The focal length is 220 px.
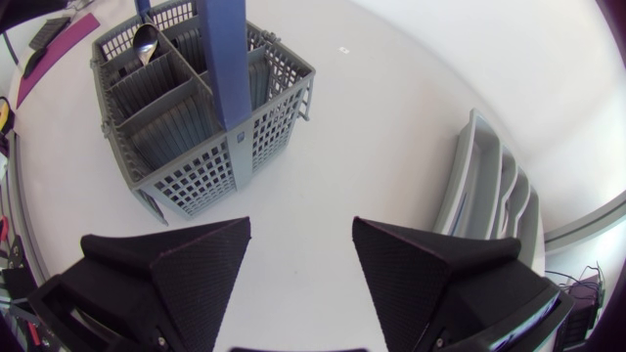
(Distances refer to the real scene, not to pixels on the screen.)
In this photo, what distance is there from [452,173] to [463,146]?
56 mm

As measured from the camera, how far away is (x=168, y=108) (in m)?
0.143

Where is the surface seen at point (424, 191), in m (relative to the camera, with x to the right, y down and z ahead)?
(0.168, 0.037, 0.278)

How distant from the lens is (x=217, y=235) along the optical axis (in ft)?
0.240

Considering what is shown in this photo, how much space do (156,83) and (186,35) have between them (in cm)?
7.3

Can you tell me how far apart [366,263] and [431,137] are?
31.2 cm

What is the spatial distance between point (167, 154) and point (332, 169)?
17.9 centimetres

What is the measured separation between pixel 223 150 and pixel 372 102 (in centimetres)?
26.2

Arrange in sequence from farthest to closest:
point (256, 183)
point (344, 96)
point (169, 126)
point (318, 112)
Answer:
1. point (344, 96)
2. point (318, 112)
3. point (256, 183)
4. point (169, 126)

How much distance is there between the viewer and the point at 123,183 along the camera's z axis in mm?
199

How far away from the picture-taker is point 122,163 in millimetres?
98

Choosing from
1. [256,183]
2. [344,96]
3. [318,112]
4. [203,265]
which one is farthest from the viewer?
[344,96]

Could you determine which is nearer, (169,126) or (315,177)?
(169,126)

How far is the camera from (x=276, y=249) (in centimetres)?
21.0

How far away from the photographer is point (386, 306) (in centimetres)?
7.1

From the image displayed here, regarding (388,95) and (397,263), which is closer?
(397,263)

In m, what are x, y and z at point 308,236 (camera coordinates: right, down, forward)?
(0.005, 0.074, 0.223)

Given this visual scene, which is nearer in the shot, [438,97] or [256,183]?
[256,183]

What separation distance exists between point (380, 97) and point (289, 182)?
8.38 inches

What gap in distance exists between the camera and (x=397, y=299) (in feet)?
0.212

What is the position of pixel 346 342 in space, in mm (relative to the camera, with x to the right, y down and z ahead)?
(45, 190, 178)

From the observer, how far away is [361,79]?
34.8 centimetres

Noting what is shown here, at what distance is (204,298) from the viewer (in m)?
0.061
